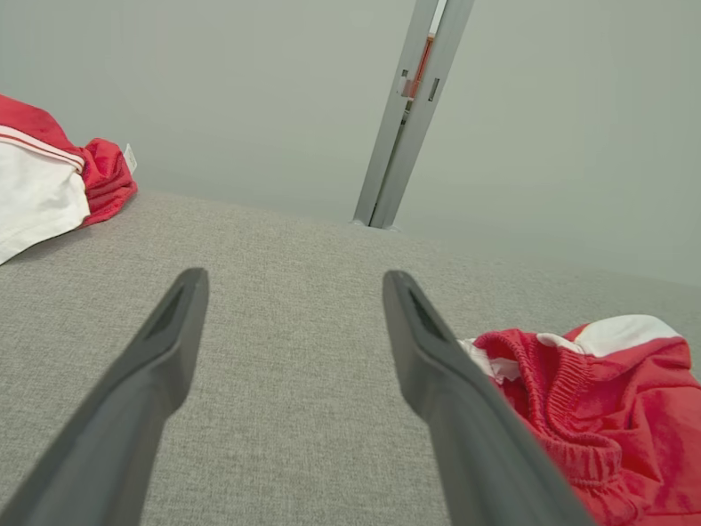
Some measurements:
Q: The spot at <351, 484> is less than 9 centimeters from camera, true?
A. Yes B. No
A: B
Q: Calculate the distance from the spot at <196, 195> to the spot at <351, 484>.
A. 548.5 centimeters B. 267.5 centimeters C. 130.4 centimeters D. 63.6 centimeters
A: D
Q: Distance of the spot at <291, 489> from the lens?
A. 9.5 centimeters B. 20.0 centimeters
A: B
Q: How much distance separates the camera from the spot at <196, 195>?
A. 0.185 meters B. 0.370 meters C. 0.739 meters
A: C
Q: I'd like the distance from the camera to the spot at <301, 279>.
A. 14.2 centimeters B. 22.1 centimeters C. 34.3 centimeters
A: C
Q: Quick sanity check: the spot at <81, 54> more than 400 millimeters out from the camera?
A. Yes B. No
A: A
